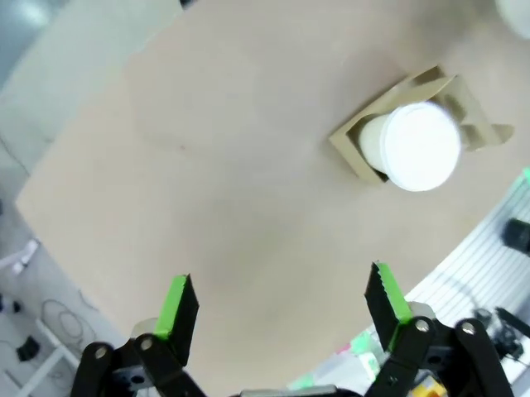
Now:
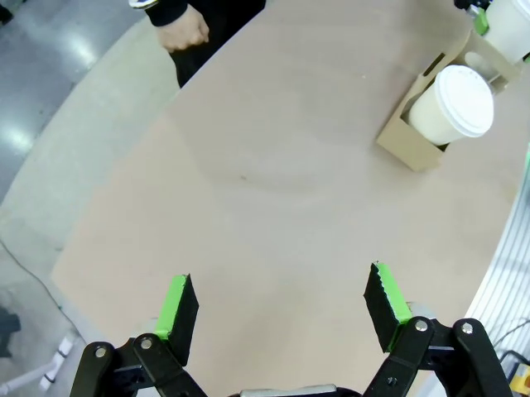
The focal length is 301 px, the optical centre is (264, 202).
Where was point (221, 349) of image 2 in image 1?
[141, 292]
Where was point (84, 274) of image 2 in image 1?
[41, 206]
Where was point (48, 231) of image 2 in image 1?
[39, 122]
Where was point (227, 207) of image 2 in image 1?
[163, 172]
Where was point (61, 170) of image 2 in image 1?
[60, 64]
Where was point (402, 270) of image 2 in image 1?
[314, 270]
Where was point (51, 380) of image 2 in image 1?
[25, 264]
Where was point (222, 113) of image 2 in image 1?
[178, 76]
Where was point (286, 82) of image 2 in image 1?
[253, 52]
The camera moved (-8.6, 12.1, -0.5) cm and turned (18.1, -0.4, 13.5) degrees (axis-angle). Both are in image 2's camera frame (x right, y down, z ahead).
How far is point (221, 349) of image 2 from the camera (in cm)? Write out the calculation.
In image 1: (141, 292)
Lens distortion: too large to triangulate
Depth by eye ≈ 39.4 cm
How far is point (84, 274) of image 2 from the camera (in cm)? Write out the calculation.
In image 1: (41, 206)
Lens distortion: too large to triangulate
Depth by eye ≈ 40.9 cm
